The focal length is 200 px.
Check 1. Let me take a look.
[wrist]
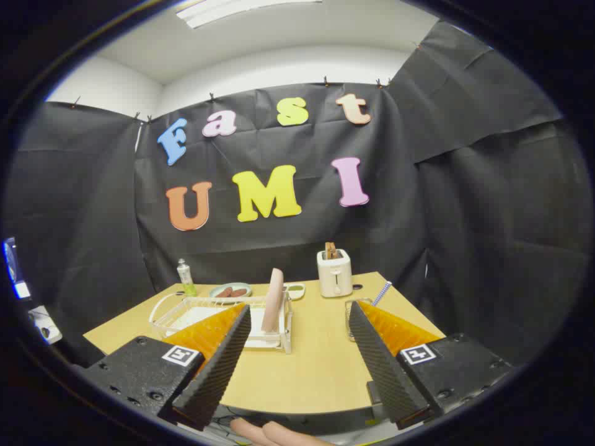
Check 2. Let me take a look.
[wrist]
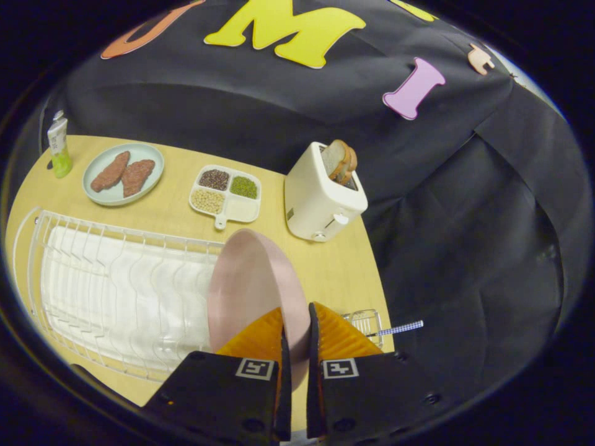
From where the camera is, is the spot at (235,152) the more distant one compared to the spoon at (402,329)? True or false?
true
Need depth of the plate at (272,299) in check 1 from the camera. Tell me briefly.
43.4 centimeters or so.
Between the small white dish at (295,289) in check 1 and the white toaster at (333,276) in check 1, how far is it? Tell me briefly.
Estimated: 21.2 centimeters.
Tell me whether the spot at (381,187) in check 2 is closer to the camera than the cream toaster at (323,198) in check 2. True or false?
false
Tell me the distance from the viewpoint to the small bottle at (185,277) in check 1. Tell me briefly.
Estimated at 76.2 centimeters.
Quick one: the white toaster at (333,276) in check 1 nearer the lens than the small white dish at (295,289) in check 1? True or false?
true
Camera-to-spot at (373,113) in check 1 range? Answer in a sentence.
It's 102.1 centimeters away.
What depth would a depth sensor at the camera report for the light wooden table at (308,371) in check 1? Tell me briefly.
Looks like 30.5 centimeters.
